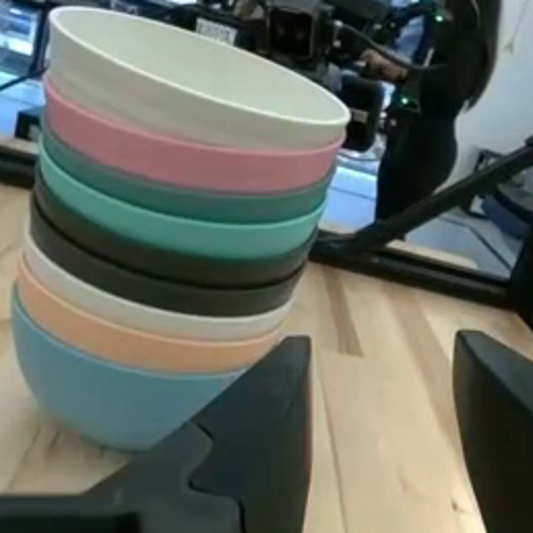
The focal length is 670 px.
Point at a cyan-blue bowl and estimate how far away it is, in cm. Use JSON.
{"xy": [120, 403], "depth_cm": 32.7}
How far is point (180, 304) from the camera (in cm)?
30.4
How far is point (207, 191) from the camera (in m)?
0.278
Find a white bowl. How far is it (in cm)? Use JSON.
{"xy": [153, 52], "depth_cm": 35.6}
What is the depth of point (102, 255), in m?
0.294
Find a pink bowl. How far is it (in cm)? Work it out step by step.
Location: (158, 158)
Edges: (49, 119), (321, 177)
Size in the image = √((321 - 49)² + (177 - 119)²) = 278 px
Physical size ≈ 11.9 cm
Depth = focal length × physical size / size in the image = 670 × 11.9 / 278 = 28.7 cm
